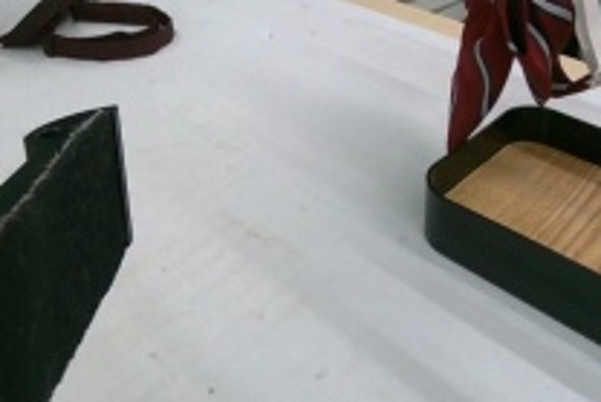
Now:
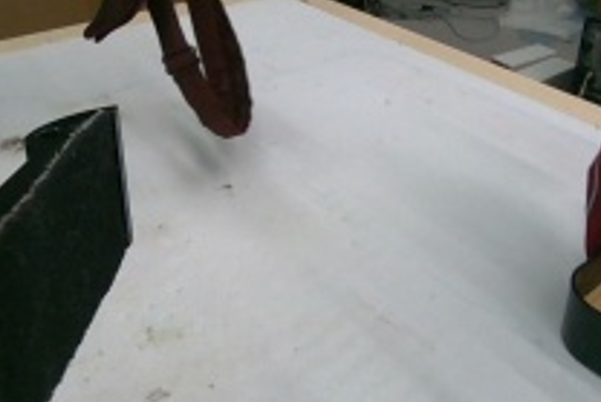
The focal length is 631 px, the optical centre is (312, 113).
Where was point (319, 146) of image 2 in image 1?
[199, 81]
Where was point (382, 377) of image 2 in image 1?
[248, 285]
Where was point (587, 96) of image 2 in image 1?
hidden
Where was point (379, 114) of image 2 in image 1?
[262, 47]
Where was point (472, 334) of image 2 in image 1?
[338, 237]
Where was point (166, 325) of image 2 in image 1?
hidden
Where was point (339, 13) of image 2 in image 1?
out of view
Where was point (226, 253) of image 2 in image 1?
hidden
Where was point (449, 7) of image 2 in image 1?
out of view
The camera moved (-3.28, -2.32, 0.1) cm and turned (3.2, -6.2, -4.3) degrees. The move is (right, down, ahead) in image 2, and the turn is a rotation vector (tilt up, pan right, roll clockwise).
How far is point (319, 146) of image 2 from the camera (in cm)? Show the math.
Match in image 1: (199, 81)
Lens distortion: small
Without the rotation = (199, 81) rotated by (-3.2, 6.2, 4.3) degrees = (270, 111)
Parallax in x = 270 - 319 = -49 px
Pixels from centre = 270 - 312 = -42 px
Depth = (focal length · move right - pixels from centre · move ahead) / parallax = (631 · (-3.28) - (-42) · 0.1) / (-49) = (-2069.68 - (-4.2)) / (-49) = -2065.48 / (-49) = 42.2 cm
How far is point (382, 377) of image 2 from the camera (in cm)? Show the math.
Match in image 1: (248, 285)
Lens distortion: small
Without the rotation = (248, 285) rotated by (-3.2, 6.2, 4.3) degrees = (302, 319)
Parallax in x = 302 - 382 = -80 px
Pixels from centre = 302 - 312 = -10 px
Depth = (focal length · move right - pixels from centre · move ahead) / parallax = (631 · (-3.28) - (-10) · 0.1) / (-80) = (-2069.68 - (-1)) / (-80) = -2068.68 / (-80) = 25.9 cm
